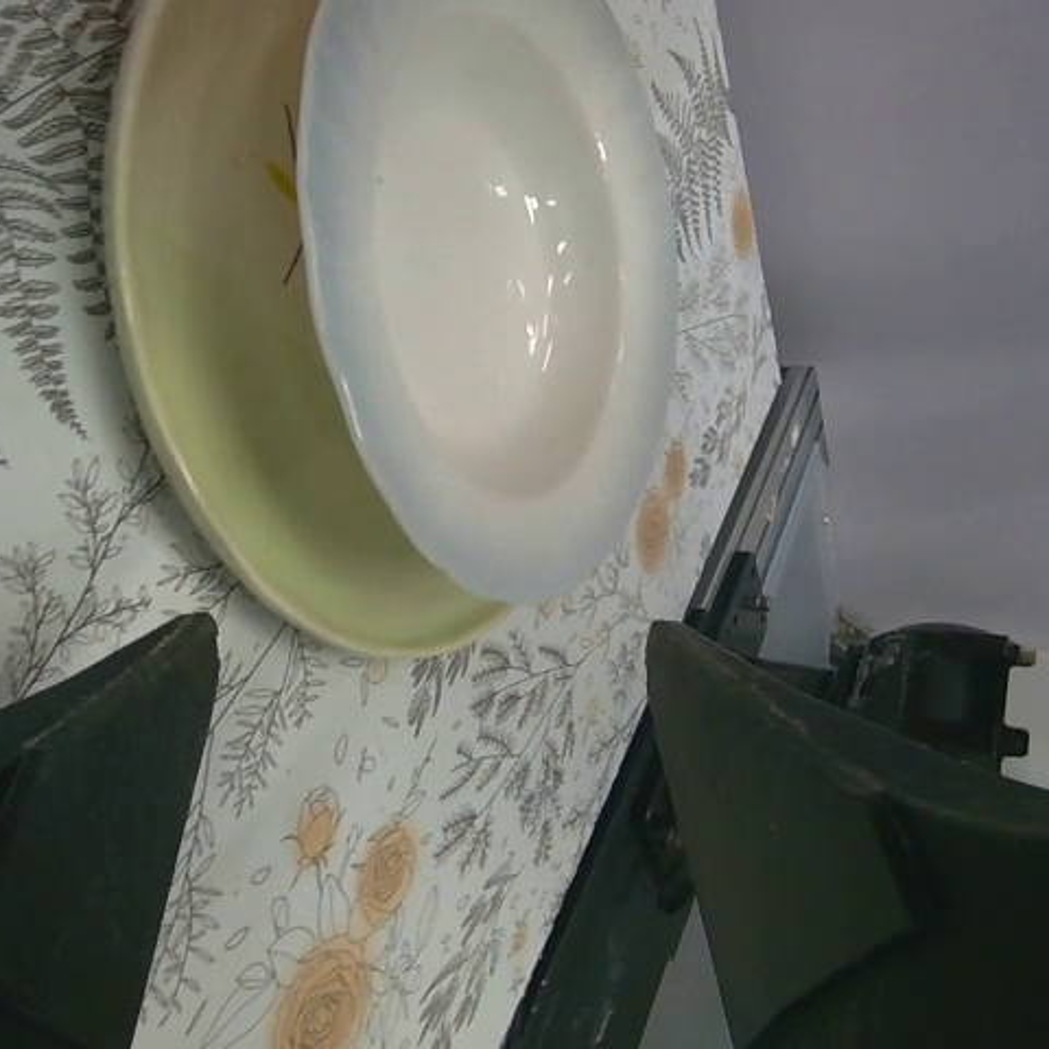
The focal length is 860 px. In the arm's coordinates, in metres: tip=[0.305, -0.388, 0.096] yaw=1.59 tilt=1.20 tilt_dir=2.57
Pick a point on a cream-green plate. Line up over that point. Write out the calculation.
Cream-green plate: at (232, 387)
Spot straight below the gripper: (162, 613)
Offset right in the image ≈ 0.011 m
Offset up in the image ≈ 0.052 m
Image right, in the arm's axes = (cos(yaw), sin(yaw)) = (cos(1.59), sin(1.59)) = (-0.019, 1.000)
Image up, in the arm's axes = (-sin(yaw), cos(yaw)) = (-1.000, -0.019)
Move = offset right · image right + offset up · image up = 0.011 · (-0.019, 1.000) + 0.052 · (-1.000, -0.019) = (-0.052, 0.010) m
Goal = tip + move = (0.305, -0.388) + (-0.052, 0.010) = (0.253, -0.378) m
Distance to move = √((-0.052)² + 0.010²) = 0.053 m
Lined up already (within 0.02 m)? 0.053 ≥ 0.02, so no
